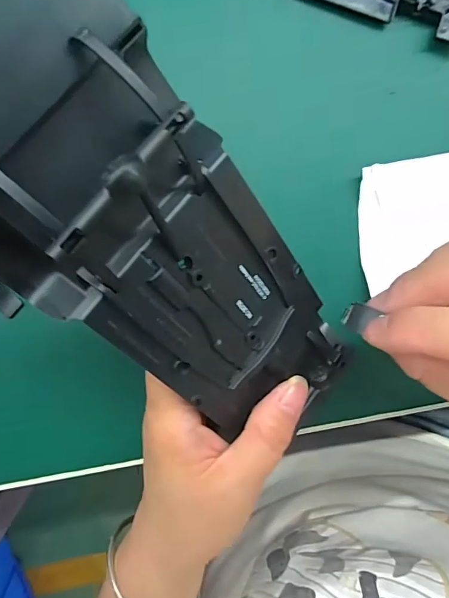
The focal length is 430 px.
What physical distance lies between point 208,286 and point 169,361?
29 mm

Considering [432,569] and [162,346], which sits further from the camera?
[432,569]

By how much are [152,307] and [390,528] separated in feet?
0.71

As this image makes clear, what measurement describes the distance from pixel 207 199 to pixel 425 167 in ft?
0.45

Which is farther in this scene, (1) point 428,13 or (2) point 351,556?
(2) point 351,556

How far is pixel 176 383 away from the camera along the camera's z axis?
0.15 meters

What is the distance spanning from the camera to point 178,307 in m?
0.14

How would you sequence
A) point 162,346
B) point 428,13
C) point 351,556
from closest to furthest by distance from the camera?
point 162,346, point 428,13, point 351,556

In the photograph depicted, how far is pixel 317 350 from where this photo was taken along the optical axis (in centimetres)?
19.0

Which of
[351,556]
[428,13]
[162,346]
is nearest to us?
[162,346]

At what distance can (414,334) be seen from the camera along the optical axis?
13.8 centimetres

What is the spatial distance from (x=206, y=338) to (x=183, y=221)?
43 millimetres

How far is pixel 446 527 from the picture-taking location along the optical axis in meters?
0.25

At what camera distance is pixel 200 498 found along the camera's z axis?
0.553 ft

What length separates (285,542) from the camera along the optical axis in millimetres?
270

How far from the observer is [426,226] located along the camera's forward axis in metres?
0.22

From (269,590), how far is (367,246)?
190 millimetres

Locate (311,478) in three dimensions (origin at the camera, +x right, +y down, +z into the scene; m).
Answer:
(0.063, 0.135, 0.329)

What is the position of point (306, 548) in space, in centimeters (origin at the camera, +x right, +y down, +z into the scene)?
(4.6, 14.6, 25.5)

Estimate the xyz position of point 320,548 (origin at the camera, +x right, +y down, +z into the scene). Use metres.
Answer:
(0.053, 0.144, 0.252)

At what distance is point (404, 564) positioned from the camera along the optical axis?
22.2 centimetres

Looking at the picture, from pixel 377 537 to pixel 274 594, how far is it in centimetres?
6.8
